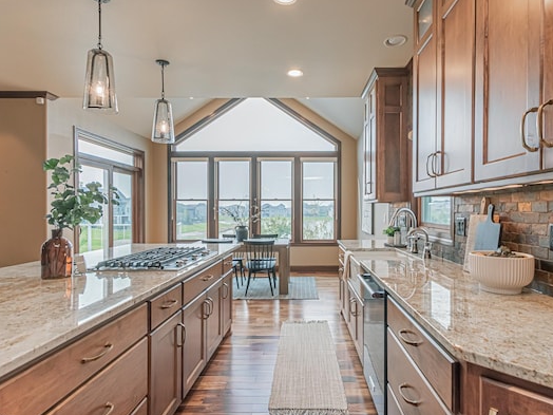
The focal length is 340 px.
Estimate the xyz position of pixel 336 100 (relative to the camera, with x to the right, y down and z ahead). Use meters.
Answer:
(1.00, -1.78, 5.62)

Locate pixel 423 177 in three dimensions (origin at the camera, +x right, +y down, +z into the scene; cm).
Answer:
(89, -18, 202)

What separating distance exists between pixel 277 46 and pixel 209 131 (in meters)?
4.55

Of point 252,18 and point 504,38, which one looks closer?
point 504,38

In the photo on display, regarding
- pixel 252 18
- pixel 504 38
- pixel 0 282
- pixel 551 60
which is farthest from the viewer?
pixel 252 18

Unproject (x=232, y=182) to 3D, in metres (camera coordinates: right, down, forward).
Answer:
(-0.91, -0.53, 7.10)

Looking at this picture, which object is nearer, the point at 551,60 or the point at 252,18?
the point at 551,60

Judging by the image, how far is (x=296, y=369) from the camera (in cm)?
267

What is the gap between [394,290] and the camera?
1.54 meters

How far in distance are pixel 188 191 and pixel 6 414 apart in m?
6.50

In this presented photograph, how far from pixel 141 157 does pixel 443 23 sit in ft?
19.9

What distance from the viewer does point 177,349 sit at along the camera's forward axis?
1990 millimetres

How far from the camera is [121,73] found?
335 cm

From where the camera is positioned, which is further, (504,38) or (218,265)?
(218,265)

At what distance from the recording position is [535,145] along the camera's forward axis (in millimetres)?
998

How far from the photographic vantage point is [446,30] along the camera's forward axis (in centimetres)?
165

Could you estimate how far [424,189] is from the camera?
2.00 m

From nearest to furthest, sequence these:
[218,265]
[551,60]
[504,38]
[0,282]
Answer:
[551,60], [504,38], [0,282], [218,265]

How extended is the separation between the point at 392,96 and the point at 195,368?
2.78m

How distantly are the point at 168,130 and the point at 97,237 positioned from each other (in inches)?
127

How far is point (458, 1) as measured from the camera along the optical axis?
4.96ft

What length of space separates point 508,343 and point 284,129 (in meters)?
6.42

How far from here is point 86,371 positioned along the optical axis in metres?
1.16
